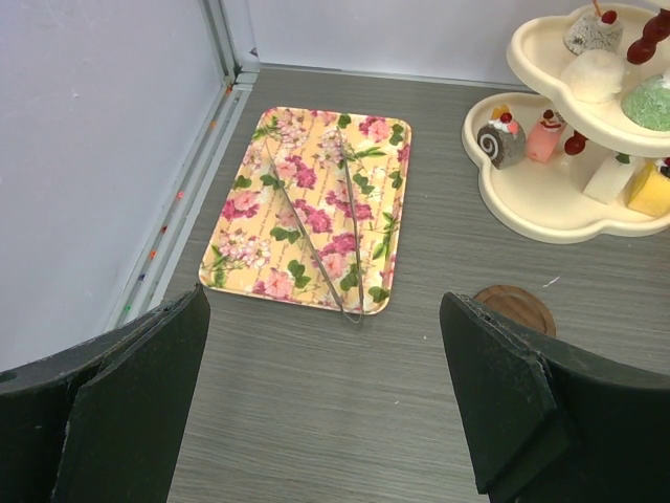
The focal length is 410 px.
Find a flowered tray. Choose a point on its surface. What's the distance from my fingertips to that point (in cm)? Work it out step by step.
Where the fingertips would meet: at (326, 304), depth ≈ 14.9 cm
Flowered tray: at (257, 256), depth ≈ 47.7 cm
Forward = object depth - fingertip depth = 47.7 - 14.9 = 32.8 cm
Right of the fingertips ≈ -8.8 cm
Down from the fingertips ≈ -1.5 cm
Total distance = √(forward² + right² + down²) = √(32.8² + (-8.8)² + (-1.5)²) = 34.0 cm
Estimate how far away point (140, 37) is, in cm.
47.9
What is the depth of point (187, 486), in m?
0.36
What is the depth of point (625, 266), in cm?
46.0
